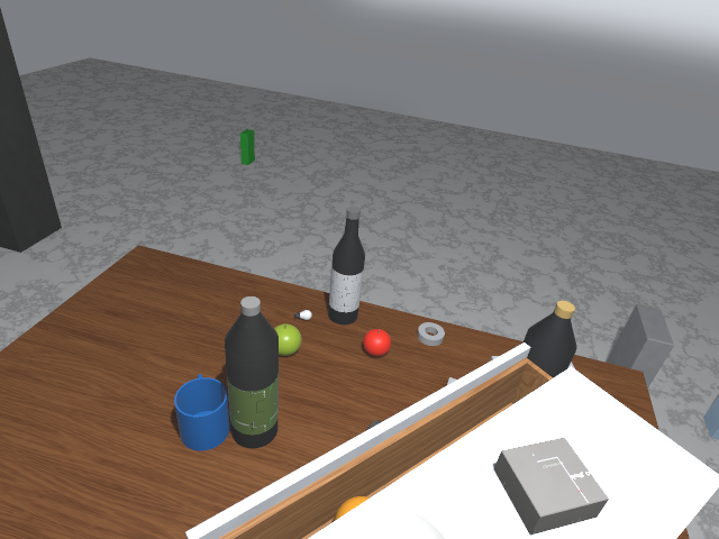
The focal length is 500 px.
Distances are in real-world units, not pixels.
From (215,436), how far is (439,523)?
1.784 feet

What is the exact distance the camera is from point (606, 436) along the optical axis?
580 millimetres

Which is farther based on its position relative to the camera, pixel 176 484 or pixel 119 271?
pixel 119 271

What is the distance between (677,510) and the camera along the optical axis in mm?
510

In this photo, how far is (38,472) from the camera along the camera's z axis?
841 millimetres

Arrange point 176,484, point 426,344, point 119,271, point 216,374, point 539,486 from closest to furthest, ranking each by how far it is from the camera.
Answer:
point 539,486
point 176,484
point 216,374
point 426,344
point 119,271

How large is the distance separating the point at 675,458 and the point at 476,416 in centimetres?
23.6

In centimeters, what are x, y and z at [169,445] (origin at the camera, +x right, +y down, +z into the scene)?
(-34.8, 32.1, 90.7)

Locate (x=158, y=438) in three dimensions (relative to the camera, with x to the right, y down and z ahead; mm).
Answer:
(-370, 312, 917)

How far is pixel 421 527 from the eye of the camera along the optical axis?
45.1 centimetres

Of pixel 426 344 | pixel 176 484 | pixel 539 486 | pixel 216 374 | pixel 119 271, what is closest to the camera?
pixel 539 486

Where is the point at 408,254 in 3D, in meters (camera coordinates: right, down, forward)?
(0.289, -0.090, 2.937)

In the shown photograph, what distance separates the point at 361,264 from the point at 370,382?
265 mm

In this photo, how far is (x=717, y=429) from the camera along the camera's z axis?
1.98 metres

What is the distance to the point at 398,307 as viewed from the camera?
8.249 feet

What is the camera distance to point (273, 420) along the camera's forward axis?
908 mm

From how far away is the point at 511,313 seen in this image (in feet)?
8.40

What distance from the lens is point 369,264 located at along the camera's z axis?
9.214 feet

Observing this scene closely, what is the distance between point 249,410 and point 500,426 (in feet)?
1.49

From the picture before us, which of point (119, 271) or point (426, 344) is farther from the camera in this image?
point (119, 271)

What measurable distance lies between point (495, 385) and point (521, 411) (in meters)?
0.08

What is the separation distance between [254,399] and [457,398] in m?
0.37

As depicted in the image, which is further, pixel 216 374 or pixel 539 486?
pixel 216 374
